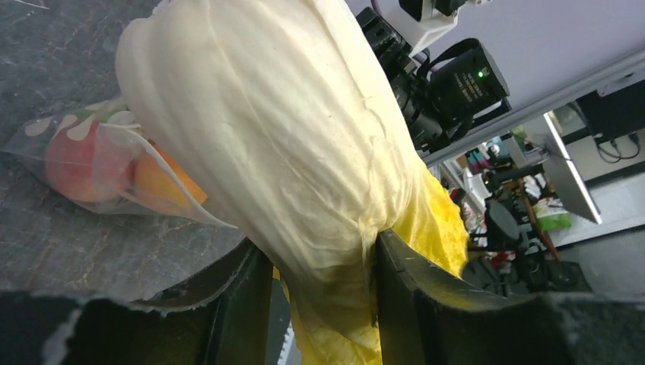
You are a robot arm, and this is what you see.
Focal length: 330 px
Q: How much distance separates the camera from the spot at [27, 36]? Roughly is fine. Tell me briefly.
A: Around 37 cm.
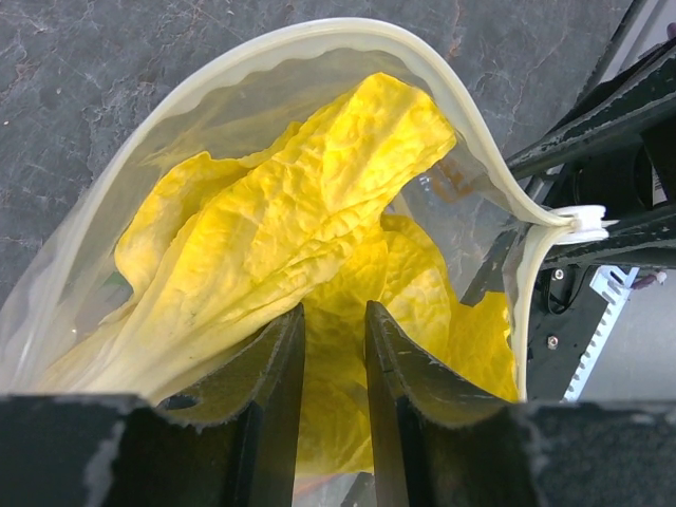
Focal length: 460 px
Q: How much distance separates the camera from the spot at [341, 450]? Roughly is fine. Tell me briefly.
A: Around 14 cm.
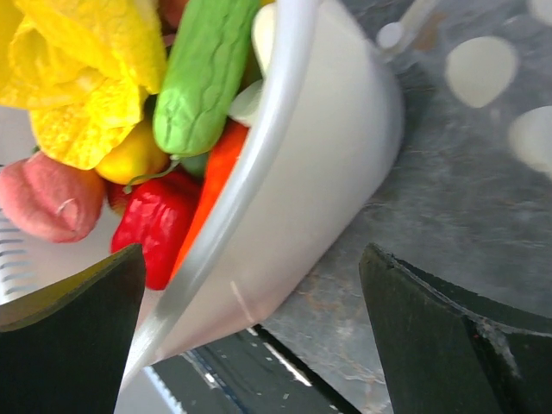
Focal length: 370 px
Q: How much distance separates the camera from the spot at [285, 338]? Roughly is fine. Tell me briefly.
A: Around 27 cm.
